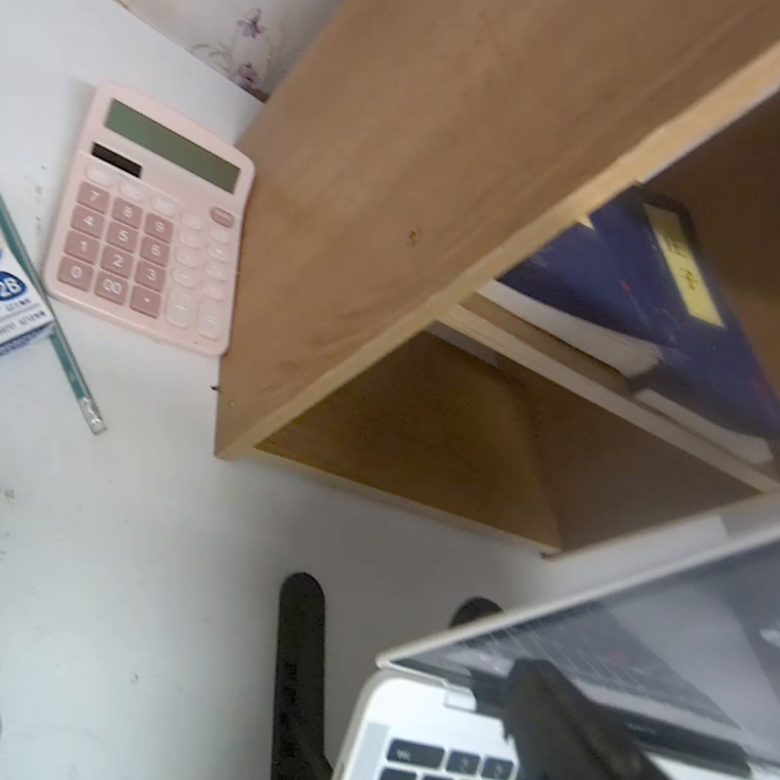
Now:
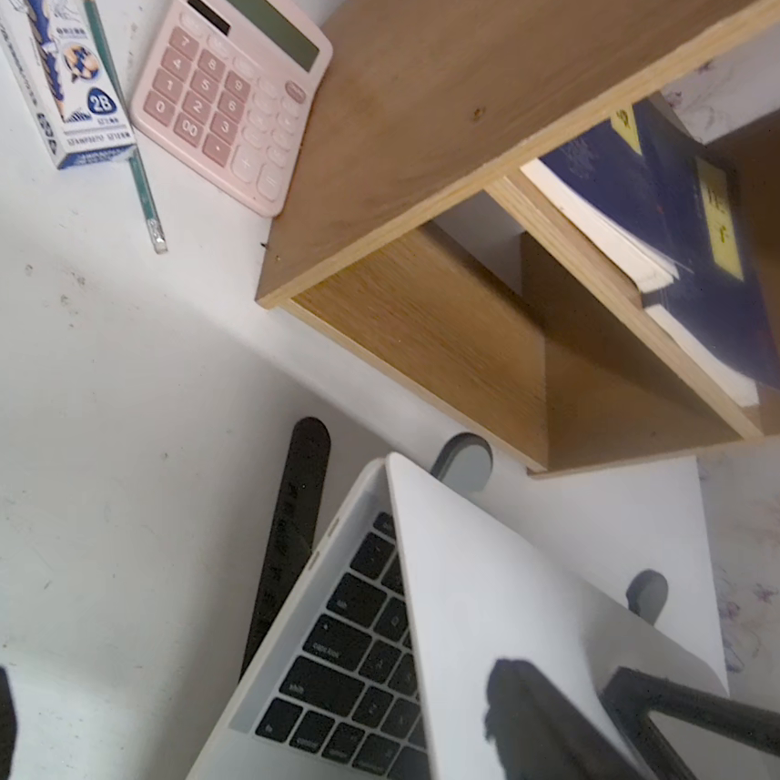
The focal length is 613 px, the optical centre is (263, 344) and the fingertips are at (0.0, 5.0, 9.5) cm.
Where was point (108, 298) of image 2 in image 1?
[44, 506]
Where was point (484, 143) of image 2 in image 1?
[426, 272]
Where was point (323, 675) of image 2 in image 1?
out of view
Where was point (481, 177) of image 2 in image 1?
[430, 310]
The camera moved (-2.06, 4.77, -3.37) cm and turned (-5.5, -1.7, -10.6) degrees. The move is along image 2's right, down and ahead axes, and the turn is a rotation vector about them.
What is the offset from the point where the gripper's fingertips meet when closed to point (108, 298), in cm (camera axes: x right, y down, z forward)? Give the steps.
Same point in image 1: (44, 506)
Lens distortion: small, but non-square pixels can throw off triangulation
Depth ≈ 33.6 cm
Right of the camera ≈ -8.5 cm
Down from the camera ≈ -2.3 cm
Offset = (right, down, depth) - fingertips = (-8.5, -2.3, 33.6) - (0.0, 5.0, 9.5) = (-8.5, -7.3, 24.1) cm
If I closed now, would that point be between the fingertips? no
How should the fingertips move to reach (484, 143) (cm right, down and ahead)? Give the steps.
Same point in image 1: (426, 272)
Lens distortion: small, but non-square pixels can throw off triangulation
Depth ≈ 27.8 cm
Right of the camera ≈ 10.1 cm
Down from the camera ≈ -8.6 cm
Offset = (right, down, depth) - fingertips = (10.1, -8.6, 27.8) - (0.0, 5.0, 9.5) = (10.1, -13.6, 18.3) cm
If I closed now, would that point be between the fingertips? no
